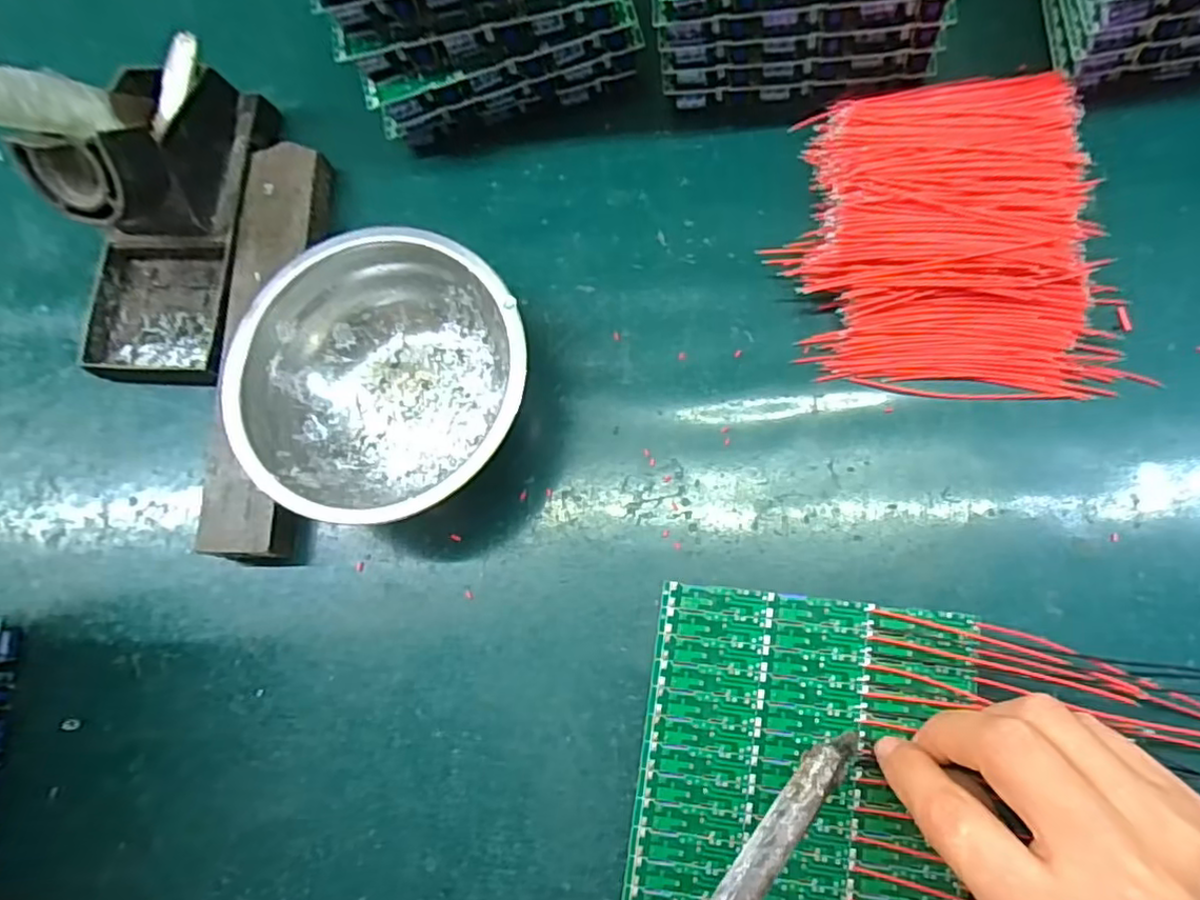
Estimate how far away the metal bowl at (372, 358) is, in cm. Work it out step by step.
Opposite edges: (219, 375), (527, 375)
Physical size ≈ 13.5 cm
Apparent size = 527 - 219 = 308 px
Focal length ≈ 670 px
Depth = focal length · physical size / apparent size = 670 · 13.5 / 308 = 29.4 cm
